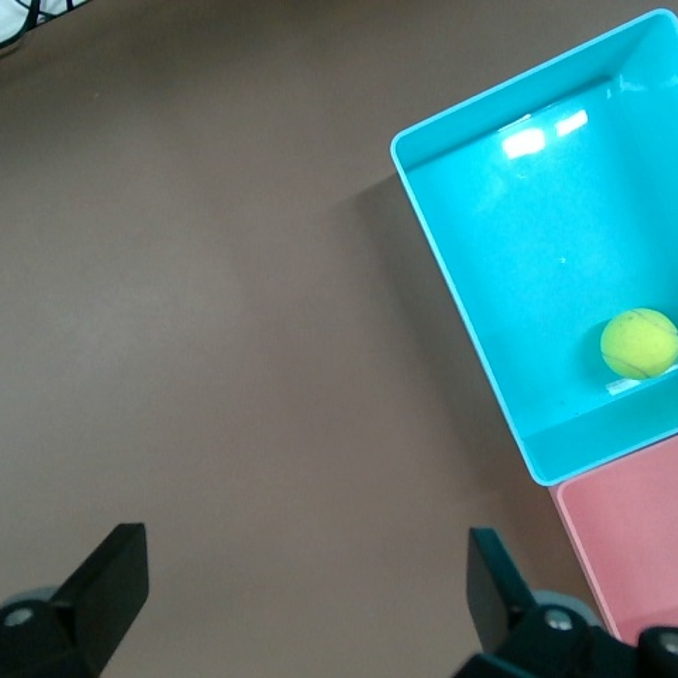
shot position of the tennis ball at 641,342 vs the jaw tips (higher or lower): higher
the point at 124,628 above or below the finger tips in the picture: below
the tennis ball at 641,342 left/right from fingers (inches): right 10.9
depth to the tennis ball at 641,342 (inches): 19.1
